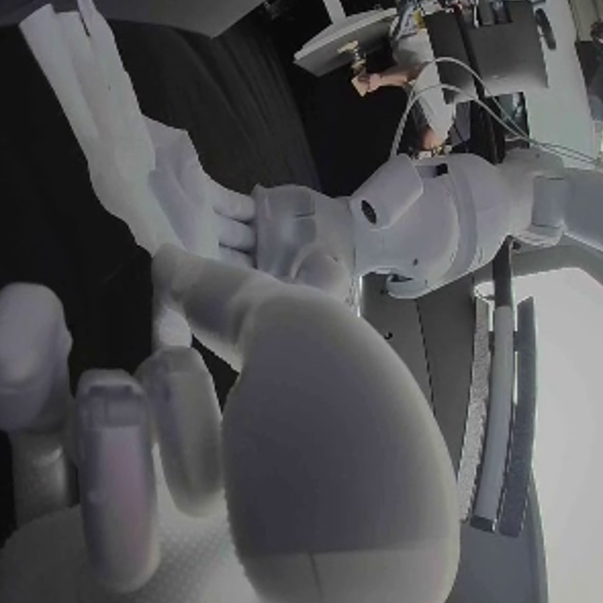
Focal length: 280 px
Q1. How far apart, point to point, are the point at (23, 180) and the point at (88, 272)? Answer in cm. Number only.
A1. 22

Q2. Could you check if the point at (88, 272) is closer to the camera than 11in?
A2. no

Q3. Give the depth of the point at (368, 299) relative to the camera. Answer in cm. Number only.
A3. 261

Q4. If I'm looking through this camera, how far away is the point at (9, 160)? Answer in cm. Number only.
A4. 31

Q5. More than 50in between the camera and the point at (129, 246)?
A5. no

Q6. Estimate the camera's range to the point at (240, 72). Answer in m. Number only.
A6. 1.50

